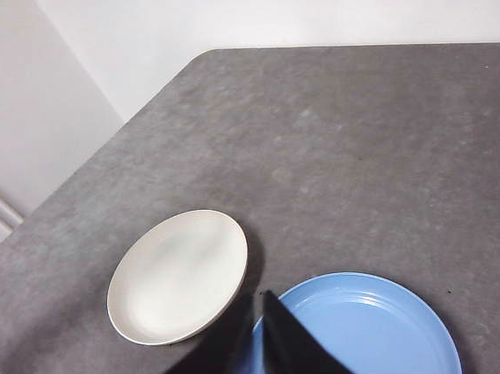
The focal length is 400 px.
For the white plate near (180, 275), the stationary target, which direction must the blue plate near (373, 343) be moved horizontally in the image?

Left

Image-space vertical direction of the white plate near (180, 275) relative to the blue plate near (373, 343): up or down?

Up

